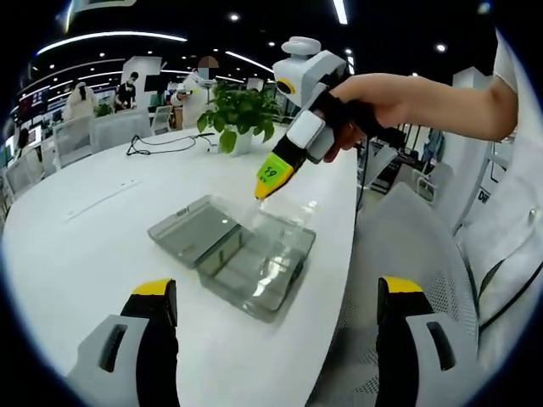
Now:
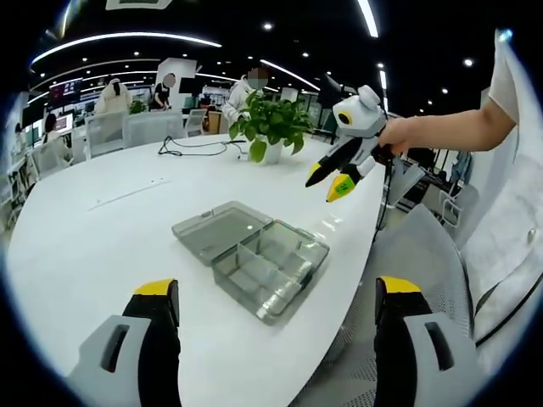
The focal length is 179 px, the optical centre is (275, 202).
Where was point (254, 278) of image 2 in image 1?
[243, 274]
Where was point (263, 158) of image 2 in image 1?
[233, 148]
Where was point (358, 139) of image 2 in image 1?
moved
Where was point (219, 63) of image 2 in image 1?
[184, 57]
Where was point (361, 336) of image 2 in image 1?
[360, 320]
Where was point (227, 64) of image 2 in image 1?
[192, 59]
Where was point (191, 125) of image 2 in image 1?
[157, 123]
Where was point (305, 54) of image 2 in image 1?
[271, 43]
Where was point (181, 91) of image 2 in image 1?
[146, 89]
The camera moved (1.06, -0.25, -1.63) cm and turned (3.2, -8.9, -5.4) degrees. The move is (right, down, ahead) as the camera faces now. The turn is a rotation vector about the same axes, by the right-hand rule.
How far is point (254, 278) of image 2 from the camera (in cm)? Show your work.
Match in image 1: (243, 274)
Lens distortion: too large to triangulate
Estimated depth ≈ 25.8 cm
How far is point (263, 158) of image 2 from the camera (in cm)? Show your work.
Match in image 1: (233, 148)
Lens distortion: small
With the camera's turn undone = (233, 148) rotated by (-3.2, 8.9, 5.4) degrees = (266, 157)
Parallax in x = 266 − 263 = 3 px, too small to triangulate
Estimated depth ≈ 71.2 cm
